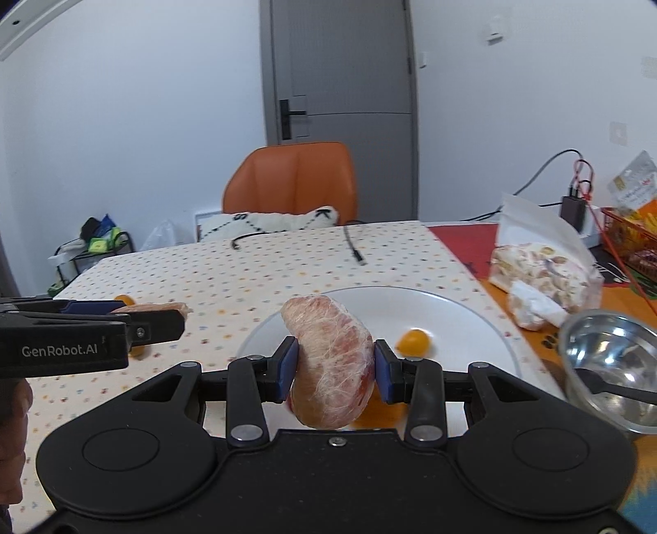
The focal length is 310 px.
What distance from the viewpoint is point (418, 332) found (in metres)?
0.248

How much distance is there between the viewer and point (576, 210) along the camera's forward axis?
1.378 ft

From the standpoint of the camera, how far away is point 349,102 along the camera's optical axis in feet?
5.080

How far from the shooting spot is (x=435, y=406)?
0.218 ft

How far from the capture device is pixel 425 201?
1.721 m

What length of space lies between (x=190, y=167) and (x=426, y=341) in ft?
5.791

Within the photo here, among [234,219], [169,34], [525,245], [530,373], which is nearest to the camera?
[530,373]

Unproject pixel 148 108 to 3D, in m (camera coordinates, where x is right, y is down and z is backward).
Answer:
(-1.120, -0.962, -1.376)

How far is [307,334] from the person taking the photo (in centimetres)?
13.0

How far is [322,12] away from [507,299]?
180.3 cm

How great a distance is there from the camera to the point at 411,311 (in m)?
0.278

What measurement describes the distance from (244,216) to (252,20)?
1.305m

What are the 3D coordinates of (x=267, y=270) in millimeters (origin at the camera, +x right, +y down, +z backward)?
(-102, -1, -440)

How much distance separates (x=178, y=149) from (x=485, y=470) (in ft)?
6.291

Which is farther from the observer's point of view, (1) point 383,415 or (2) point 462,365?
(2) point 462,365

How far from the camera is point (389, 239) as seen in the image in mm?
522

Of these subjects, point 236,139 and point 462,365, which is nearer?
point 462,365

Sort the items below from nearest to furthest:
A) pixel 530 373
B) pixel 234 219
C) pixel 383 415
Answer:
pixel 383 415
pixel 530 373
pixel 234 219

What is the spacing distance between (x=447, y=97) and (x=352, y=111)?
561 millimetres

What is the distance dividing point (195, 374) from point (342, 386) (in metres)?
0.056

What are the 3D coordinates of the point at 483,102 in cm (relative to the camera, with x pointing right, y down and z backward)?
(56.4, -64.8, -95.7)

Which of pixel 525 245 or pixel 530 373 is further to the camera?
pixel 525 245

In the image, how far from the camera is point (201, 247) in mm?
548
